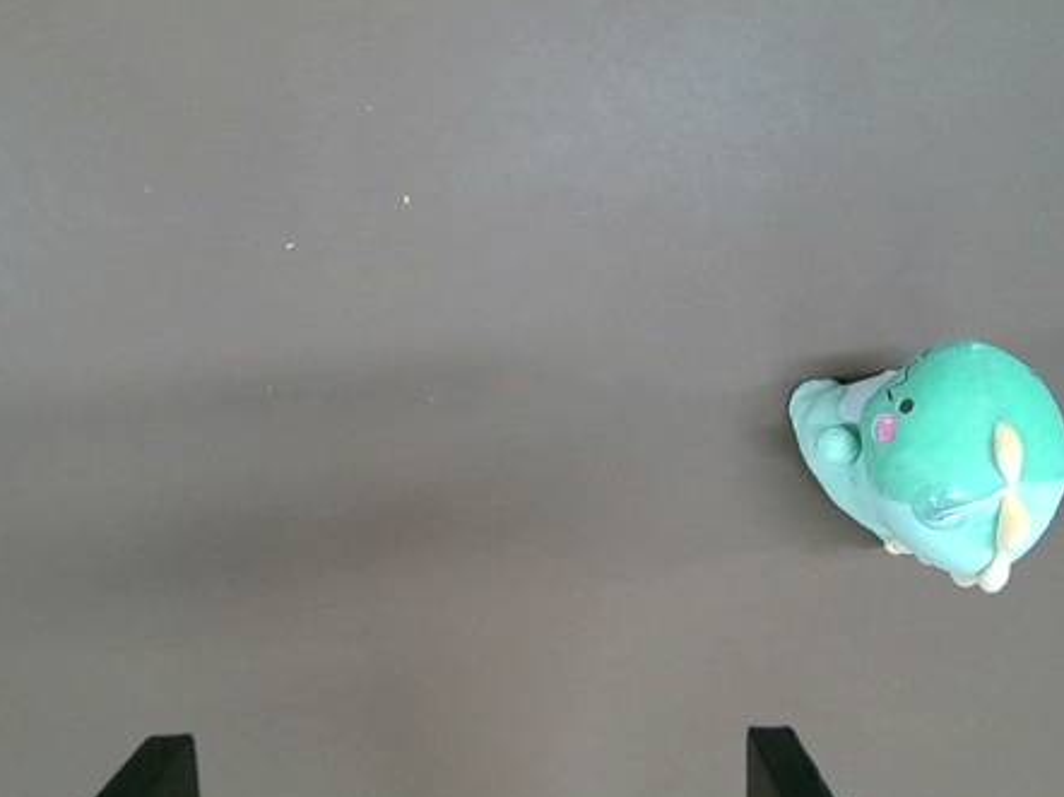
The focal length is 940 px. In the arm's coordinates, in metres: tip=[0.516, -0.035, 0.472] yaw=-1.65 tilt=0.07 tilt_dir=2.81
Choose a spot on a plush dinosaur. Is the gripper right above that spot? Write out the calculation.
Plush dinosaur: pixel (944, 451)
Going straight down, the gripper lands at: (525, 366)
Error right in the image ~ 0.216 m
Error up in the image ~ -0.024 m
Image right, in the arm's axes = (cos(yaw), sin(yaw)) = (cos(-1.65), sin(-1.65)) = (-0.079, -0.997)
Image up, in the arm's axes = (-sin(yaw), cos(yaw)) = (0.997, -0.079)
Move = error right * image right + error up * image up = 0.216 * (-0.079, -0.997) + (-0.024) * (0.997, -0.079) = (-0.041, -0.213) m
Goal = tip + move = (0.516, -0.035) + (-0.041, -0.213) = (0.475, -0.248) m
Distance to move = sqrt((-0.041)**2 + (-0.213)**2) = 0.217 m
Lined up (within 0.02 m)? 0.217 >= 0.02, so no
